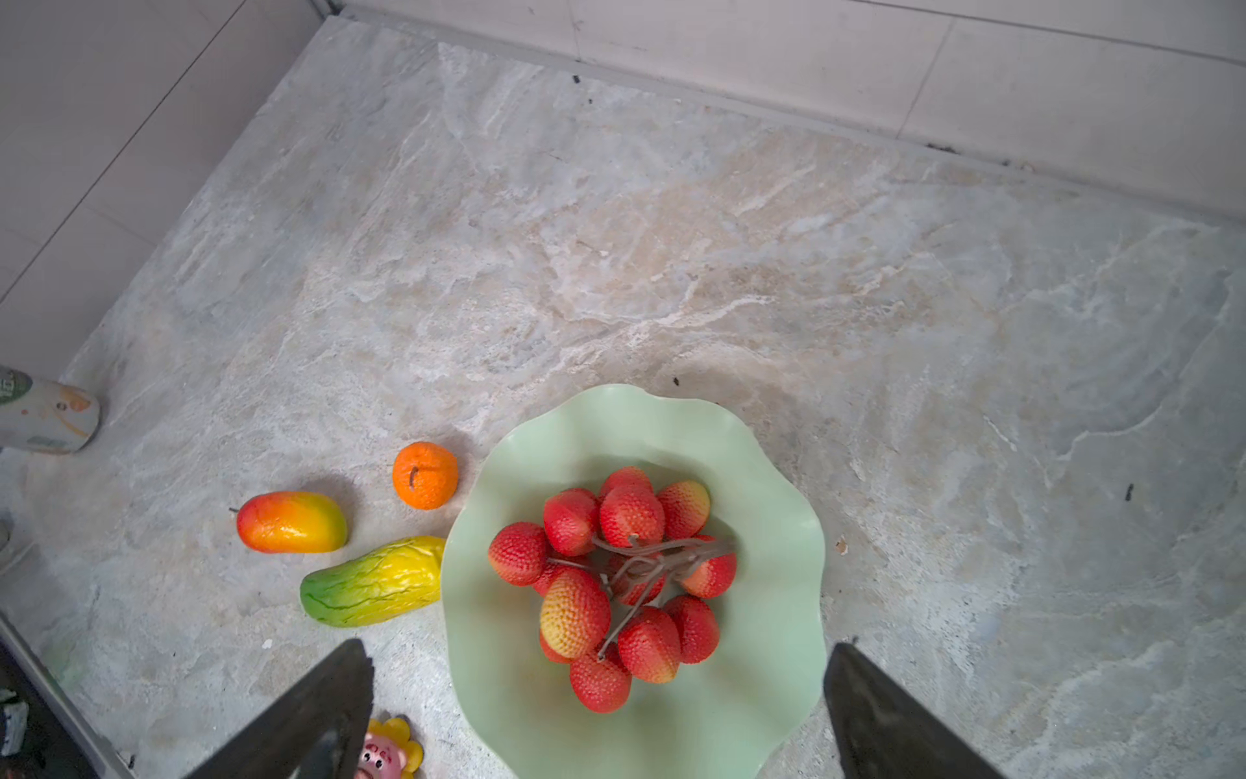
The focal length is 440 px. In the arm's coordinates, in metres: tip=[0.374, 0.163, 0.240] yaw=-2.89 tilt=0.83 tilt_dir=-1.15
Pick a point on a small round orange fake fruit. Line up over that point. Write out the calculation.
Small round orange fake fruit: pixel (426, 466)
Going straight down, the gripper lands at: (650, 618)
Offset right in the picture: about -0.164 m
Offset up in the picture: about 0.096 m
Picture right, in the arm's axes = (cos(yaw), sin(yaw)) = (cos(-2.89), sin(-2.89)) = (-0.969, -0.249)
Picture up, in the arm's axes = (-sin(yaw), cos(yaw)) = (0.249, -0.969)
Move = offset right * picture right + offset up * picture up = -0.164 * (-0.969, -0.249) + 0.096 * (0.249, -0.969) = (0.183, -0.052) m
New position = tip + move = (0.374, 0.163) + (0.183, -0.052) = (0.557, 0.111) m
Length of the move = sqrt(0.183^2 + (-0.052)^2) = 0.190 m
Lined up already (within 0.02 m)? 0.190 >= 0.02, so no
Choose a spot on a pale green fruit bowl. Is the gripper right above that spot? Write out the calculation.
Pale green fruit bowl: pixel (698, 726)
Going straight down, the gripper lands at: (650, 618)
Offset right in the picture: about 0.024 m
Offset up in the picture: about -0.056 m
Picture right, in the arm's axes = (cos(yaw), sin(yaw)) = (cos(-2.89), sin(-2.89)) = (-0.969, -0.249)
Picture up, in the arm's axes = (-sin(yaw), cos(yaw)) = (0.249, -0.969)
Move = offset right * picture right + offset up * picture up = 0.024 * (-0.969, -0.249) + (-0.056) * (0.249, -0.969) = (-0.037, 0.048) m
New position = tip + move = (0.374, 0.163) + (-0.037, 0.048) = (0.337, 0.211) m
Length of the move = sqrt((-0.037)^2 + 0.048^2) = 0.061 m
Lined up (within 0.02 m)? 0.061 >= 0.02, so no
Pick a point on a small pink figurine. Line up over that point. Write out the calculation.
Small pink figurine: pixel (396, 753)
Going straight down, the gripper lands at: (650, 618)
Offset right in the picture: about -0.179 m
Offset up in the picture: about -0.082 m
Picture right, in the arm's axes = (cos(yaw), sin(yaw)) = (cos(-2.89), sin(-2.89)) = (-0.969, -0.249)
Picture up, in the arm's axes = (-sin(yaw), cos(yaw)) = (0.249, -0.969)
Move = offset right * picture right + offset up * picture up = -0.179 * (-0.969, -0.249) + (-0.082) * (0.249, -0.969) = (0.153, 0.124) m
New position = tip + move = (0.374, 0.163) + (0.153, 0.124) = (0.527, 0.287) m
Length of the move = sqrt(0.153^2 + 0.124^2) = 0.197 m
Lined up already (within 0.02 m)? 0.197 >= 0.02, so no
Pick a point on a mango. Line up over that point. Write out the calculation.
Mango: pixel (283, 520)
Going straight down, the gripper lands at: (650, 618)
Offset right in the picture: about -0.276 m
Offset up in the picture: about 0.062 m
Picture right, in the arm's axes = (cos(yaw), sin(yaw)) = (cos(-2.89), sin(-2.89)) = (-0.969, -0.249)
Picture up, in the arm's axes = (-sin(yaw), cos(yaw)) = (0.249, -0.969)
Move = offset right * picture right + offset up * picture up = -0.276 * (-0.969, -0.249) + 0.062 * (0.249, -0.969) = (0.283, 0.009) m
New position = tip + move = (0.374, 0.163) + (0.283, 0.009) = (0.657, 0.172) m
Length of the move = sqrt(0.283^2 + 0.009^2) = 0.283 m
Lined up already (within 0.02 m)? 0.283 >= 0.02, so no
